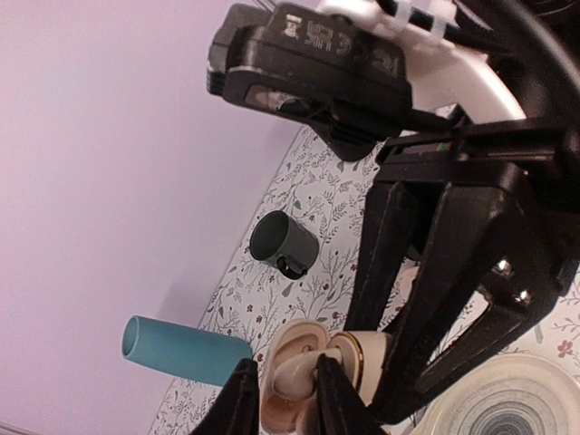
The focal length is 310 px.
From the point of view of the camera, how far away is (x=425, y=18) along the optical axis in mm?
62

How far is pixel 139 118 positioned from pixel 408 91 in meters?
0.59

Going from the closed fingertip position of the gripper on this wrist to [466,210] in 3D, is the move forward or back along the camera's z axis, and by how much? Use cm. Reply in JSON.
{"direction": "back", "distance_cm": 2.0}

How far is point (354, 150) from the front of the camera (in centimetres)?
54.6

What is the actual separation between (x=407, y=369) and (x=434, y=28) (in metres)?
0.10

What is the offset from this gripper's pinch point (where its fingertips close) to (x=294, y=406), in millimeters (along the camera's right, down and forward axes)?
(2, 18, 3)

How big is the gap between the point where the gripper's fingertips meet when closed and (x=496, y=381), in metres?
0.29

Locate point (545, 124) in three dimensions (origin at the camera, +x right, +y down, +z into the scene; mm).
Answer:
(72, -25, 63)

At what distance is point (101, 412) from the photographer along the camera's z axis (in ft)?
1.75

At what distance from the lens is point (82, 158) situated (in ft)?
1.60

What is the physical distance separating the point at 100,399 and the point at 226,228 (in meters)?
0.51

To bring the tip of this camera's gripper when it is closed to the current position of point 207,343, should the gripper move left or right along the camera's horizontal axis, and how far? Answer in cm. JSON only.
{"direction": "left", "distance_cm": 12.8}

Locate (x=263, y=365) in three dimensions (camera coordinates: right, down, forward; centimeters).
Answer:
(-4.2, 26.0, 48.5)

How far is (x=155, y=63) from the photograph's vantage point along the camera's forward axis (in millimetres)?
540

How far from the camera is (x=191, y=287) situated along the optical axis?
0.65 m

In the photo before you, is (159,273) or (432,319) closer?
(432,319)

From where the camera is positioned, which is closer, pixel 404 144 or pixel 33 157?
pixel 404 144

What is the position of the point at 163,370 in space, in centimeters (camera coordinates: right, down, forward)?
(-18.9, 23.9, 40.6)

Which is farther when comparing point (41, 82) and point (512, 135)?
point (41, 82)

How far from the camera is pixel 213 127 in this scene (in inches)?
25.15

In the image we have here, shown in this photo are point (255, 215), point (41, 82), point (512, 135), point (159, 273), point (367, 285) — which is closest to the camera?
point (512, 135)

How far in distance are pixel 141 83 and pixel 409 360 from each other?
2.077ft

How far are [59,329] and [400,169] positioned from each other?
674 millimetres

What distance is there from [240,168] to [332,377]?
64.1 centimetres

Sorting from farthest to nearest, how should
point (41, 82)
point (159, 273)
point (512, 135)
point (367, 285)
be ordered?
point (159, 273) > point (41, 82) > point (367, 285) > point (512, 135)

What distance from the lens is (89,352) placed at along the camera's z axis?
52.0 cm

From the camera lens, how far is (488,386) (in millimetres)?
241
